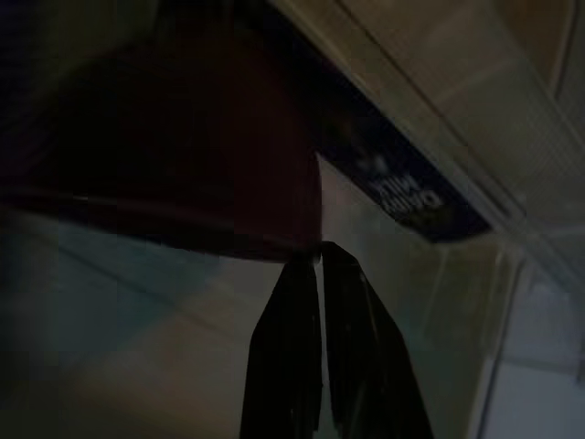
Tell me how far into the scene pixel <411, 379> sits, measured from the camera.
6.6 cm.
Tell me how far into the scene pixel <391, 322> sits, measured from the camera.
7.5 cm.
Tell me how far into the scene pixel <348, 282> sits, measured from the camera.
8.2 cm.
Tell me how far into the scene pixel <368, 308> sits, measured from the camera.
7.6 cm.
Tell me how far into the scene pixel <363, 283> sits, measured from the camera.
8.2 cm.
